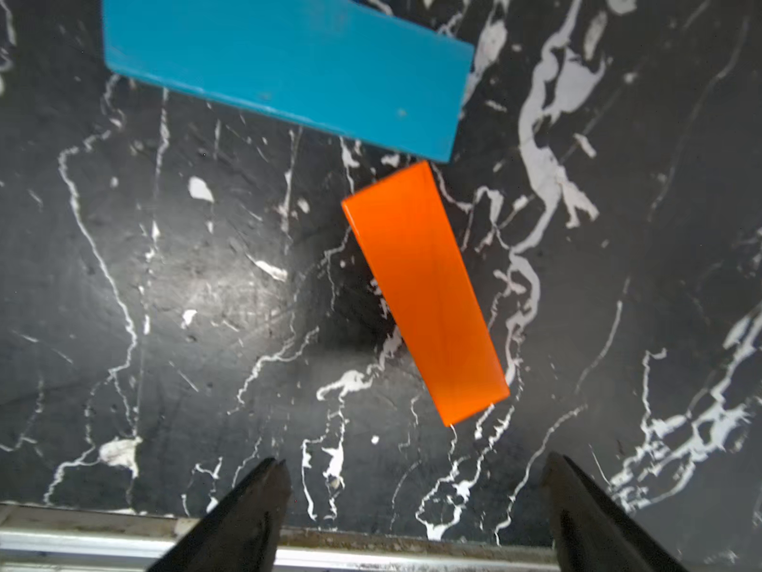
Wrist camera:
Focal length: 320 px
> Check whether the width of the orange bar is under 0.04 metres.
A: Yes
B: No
A: Yes
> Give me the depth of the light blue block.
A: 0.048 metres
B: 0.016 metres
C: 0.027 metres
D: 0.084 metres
D: 0.084 metres
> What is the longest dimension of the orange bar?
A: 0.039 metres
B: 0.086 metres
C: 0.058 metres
B: 0.086 metres
